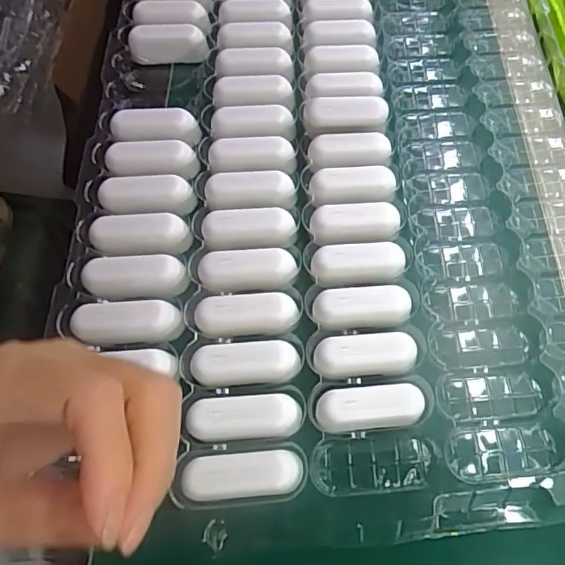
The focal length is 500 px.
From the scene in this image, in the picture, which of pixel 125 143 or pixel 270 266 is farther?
pixel 125 143

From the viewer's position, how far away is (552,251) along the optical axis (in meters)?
0.341

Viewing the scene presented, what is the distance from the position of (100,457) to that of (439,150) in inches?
12.43

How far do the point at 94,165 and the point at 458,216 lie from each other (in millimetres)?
269

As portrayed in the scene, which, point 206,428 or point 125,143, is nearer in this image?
point 206,428

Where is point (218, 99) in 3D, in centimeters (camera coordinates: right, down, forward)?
(-4.8, -14.6, 39.1)

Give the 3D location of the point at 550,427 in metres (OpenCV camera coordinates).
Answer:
(0.167, 0.088, 0.302)

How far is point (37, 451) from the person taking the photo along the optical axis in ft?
0.728

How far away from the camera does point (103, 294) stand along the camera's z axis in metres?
0.347

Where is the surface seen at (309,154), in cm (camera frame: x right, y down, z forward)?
(2.2, -9.8, 36.8)

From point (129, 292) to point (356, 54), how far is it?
0.839 feet

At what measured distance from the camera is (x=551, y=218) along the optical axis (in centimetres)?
35.1

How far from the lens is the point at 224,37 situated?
0.413m

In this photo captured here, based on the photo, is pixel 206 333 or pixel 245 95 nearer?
pixel 206 333

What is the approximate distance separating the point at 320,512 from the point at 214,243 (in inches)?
6.96

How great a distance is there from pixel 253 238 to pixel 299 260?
36mm

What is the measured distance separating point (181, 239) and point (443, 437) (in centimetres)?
21.2

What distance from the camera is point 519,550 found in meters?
0.287

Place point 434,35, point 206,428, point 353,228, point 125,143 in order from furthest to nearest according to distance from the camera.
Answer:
1. point 434,35
2. point 125,143
3. point 353,228
4. point 206,428

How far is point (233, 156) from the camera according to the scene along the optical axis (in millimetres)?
372

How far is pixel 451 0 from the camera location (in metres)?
0.431

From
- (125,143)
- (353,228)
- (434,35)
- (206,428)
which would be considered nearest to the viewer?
(206,428)

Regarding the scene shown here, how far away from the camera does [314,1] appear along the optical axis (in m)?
0.418
